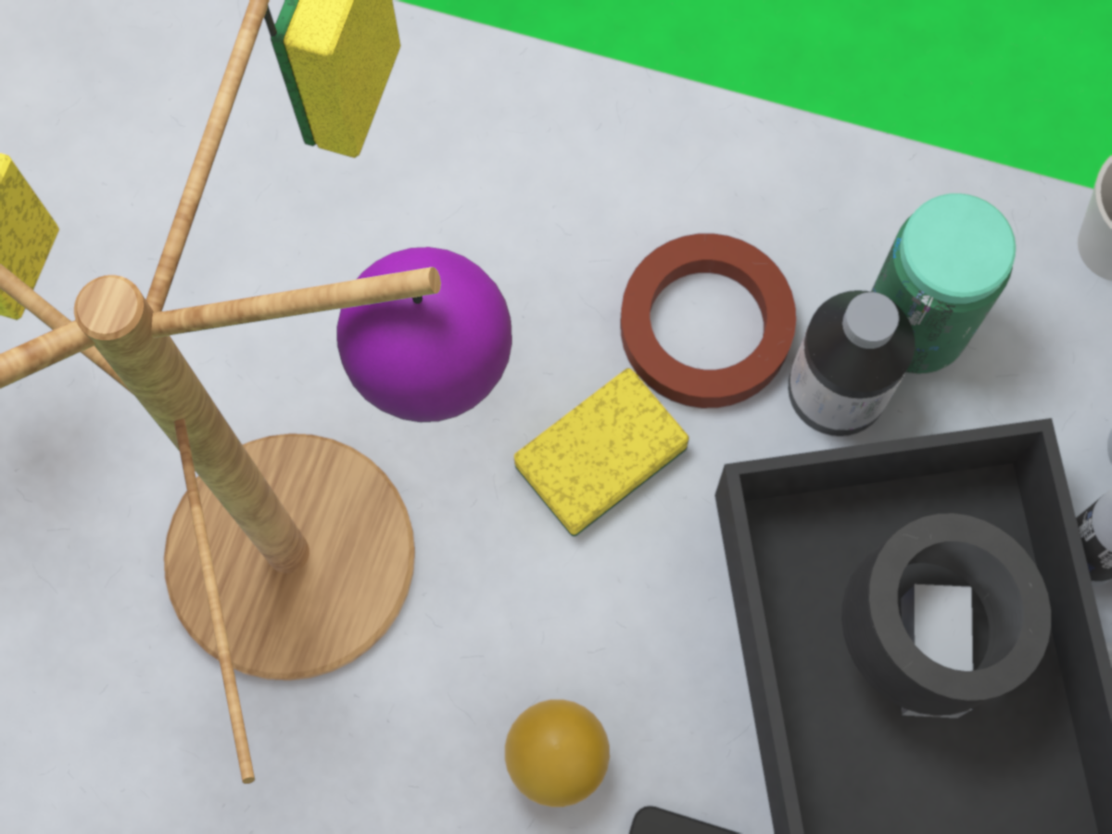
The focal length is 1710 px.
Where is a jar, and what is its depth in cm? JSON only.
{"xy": [947, 273], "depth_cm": 98.8}
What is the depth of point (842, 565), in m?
1.076
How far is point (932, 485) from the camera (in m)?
1.091
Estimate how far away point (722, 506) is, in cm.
106.0
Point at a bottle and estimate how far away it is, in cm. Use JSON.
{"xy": [850, 362], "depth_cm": 100.5}
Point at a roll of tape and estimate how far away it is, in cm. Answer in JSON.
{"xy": [731, 266], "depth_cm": 111.8}
